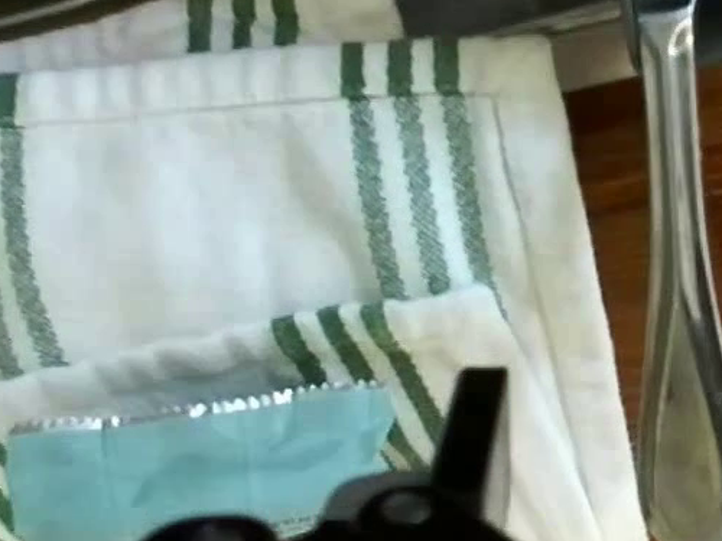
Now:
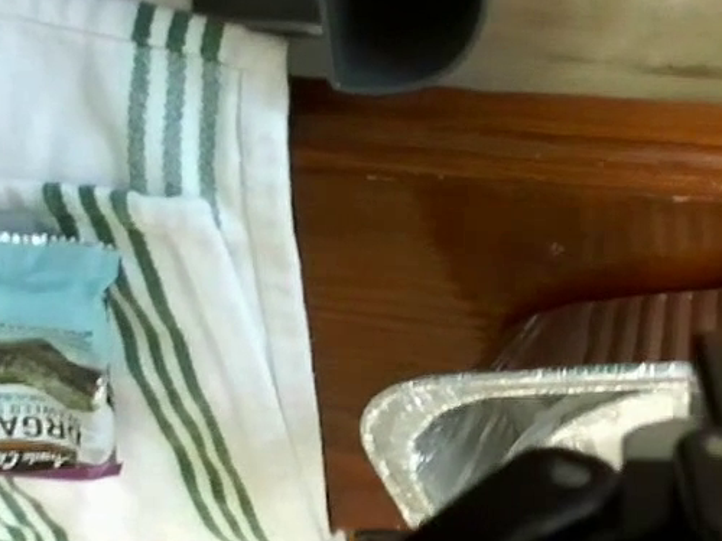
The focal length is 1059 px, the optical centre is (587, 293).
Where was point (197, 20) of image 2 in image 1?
[421, 46]
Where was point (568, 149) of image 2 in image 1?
out of view
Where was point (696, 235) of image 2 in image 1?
out of view
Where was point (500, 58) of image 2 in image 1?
out of view
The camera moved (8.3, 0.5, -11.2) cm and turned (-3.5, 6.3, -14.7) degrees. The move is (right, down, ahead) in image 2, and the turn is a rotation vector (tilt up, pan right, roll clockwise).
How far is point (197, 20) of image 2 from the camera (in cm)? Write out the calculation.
Match in image 1: (421, 46)
Lens distortion: small
Corrected for the turn = (421, 46) rotated by (3.5, -6.3, 14.7) degrees = (376, -79)
Shift in x = 376 − 197 = 179 px
Pixels from centre = 376 − 587 = -211 px
Depth = (focal length × move right − pixels from centre × move ahead) ÷ shift = (1059 × 8.3 − (-211) × (-11.2)) ÷ 179 = (8789.7 − 2363.2) ÷ 179 = 6426.5 ÷ 179 = 35.9 cm
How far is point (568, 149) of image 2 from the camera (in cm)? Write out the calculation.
Match in image 1: out of view, so can't triangulate
Depth ≈ 37.6 cm
